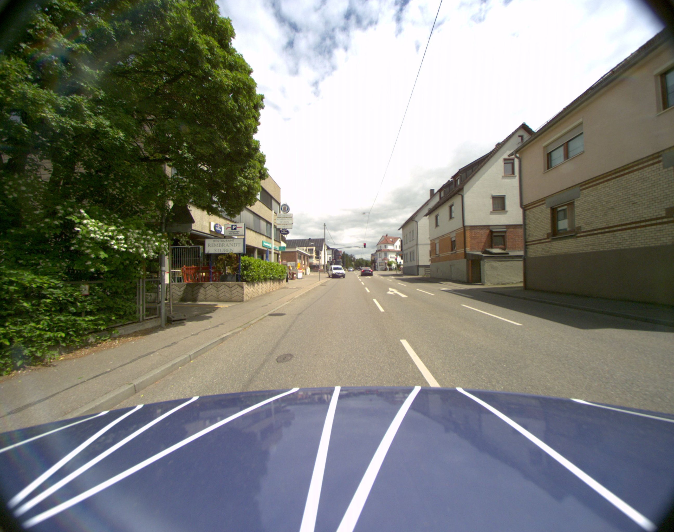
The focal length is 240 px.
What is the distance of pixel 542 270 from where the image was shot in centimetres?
1136

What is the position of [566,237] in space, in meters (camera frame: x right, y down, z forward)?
(9.74, -1.32, 10.10)

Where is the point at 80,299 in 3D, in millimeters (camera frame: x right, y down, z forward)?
(-4551, 554, 4185)

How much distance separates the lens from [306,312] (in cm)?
877

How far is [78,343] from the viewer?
13.6 feet

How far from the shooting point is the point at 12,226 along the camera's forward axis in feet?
14.1

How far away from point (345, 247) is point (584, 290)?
40.8 metres

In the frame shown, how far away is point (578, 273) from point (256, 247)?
20.5 meters

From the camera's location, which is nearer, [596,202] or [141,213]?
[141,213]

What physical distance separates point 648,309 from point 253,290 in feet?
46.1

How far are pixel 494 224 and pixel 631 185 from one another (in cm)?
1140

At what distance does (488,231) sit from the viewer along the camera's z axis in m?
18.8

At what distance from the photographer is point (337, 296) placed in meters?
13.2

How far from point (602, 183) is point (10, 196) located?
623 inches

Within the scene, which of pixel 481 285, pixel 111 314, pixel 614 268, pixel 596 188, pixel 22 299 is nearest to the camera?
pixel 22 299

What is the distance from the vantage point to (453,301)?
32.4 feet

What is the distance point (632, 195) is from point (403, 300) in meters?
8.19

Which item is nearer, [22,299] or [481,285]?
[22,299]

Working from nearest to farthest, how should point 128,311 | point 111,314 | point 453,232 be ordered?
1. point 111,314
2. point 128,311
3. point 453,232

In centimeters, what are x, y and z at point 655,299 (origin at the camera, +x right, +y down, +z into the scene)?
(957, 93, 715)

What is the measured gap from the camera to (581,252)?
9.48m

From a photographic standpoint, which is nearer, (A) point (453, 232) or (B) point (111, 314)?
(B) point (111, 314)

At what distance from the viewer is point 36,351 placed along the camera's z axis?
347 cm
